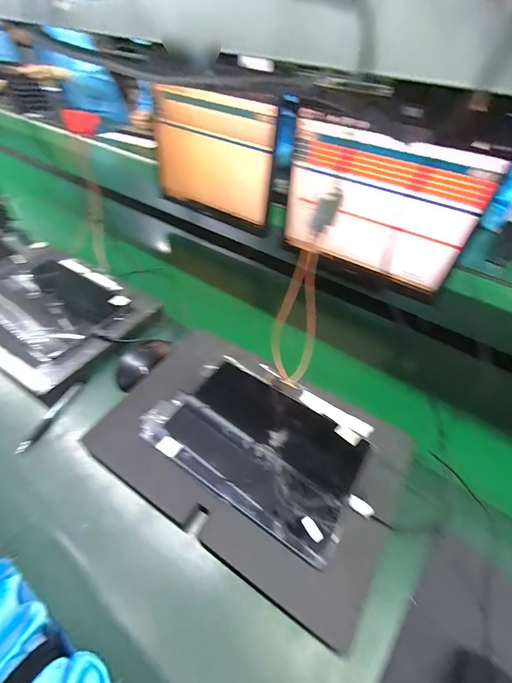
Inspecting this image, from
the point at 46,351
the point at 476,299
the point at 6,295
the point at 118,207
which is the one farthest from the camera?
the point at 118,207

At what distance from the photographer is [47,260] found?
0.652 meters

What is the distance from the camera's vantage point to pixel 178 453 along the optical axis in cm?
40.4

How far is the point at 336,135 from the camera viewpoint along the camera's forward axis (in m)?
0.567

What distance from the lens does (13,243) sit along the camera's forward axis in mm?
729

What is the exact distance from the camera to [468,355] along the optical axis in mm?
633

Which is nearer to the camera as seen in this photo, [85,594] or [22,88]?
[85,594]

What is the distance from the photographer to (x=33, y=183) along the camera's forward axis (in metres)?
1.153

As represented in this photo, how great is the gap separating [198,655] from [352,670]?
150mm

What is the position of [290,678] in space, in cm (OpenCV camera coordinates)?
(3.3, 32.2, 30.0)

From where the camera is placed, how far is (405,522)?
1.283 feet

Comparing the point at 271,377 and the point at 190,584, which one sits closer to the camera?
the point at 190,584

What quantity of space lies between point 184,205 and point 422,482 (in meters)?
0.826

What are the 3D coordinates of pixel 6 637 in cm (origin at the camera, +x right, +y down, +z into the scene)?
(-22.4, 26.6, 28.3)

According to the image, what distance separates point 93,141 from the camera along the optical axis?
52.53 inches

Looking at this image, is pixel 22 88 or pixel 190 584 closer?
pixel 190 584

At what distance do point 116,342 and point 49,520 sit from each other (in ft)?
0.880

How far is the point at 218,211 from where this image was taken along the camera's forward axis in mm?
840

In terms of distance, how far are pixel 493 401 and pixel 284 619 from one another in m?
0.541

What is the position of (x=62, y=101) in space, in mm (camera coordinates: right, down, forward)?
(-1007, -1250, 1635)

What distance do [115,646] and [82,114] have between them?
1.978m

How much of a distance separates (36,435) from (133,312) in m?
0.246

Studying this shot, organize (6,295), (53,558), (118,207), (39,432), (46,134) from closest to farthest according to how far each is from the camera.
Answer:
1. (53,558)
2. (39,432)
3. (6,295)
4. (118,207)
5. (46,134)
